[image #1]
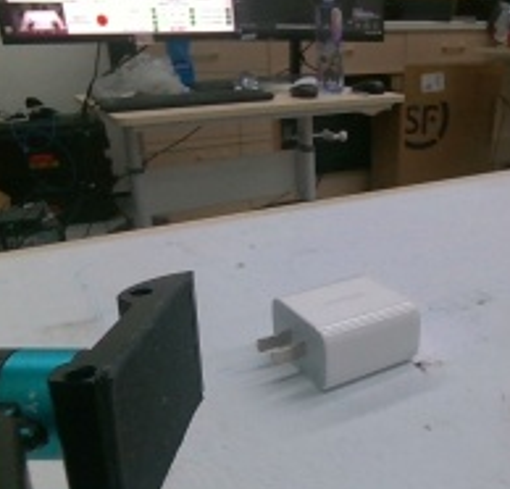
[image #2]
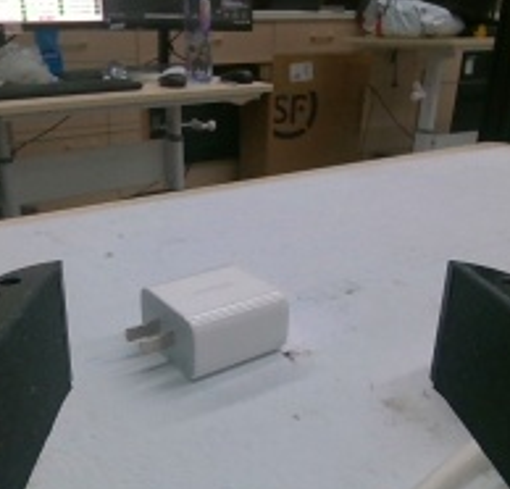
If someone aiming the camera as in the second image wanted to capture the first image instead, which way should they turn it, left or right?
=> left
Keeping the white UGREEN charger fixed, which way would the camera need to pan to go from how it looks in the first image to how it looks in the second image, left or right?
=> right
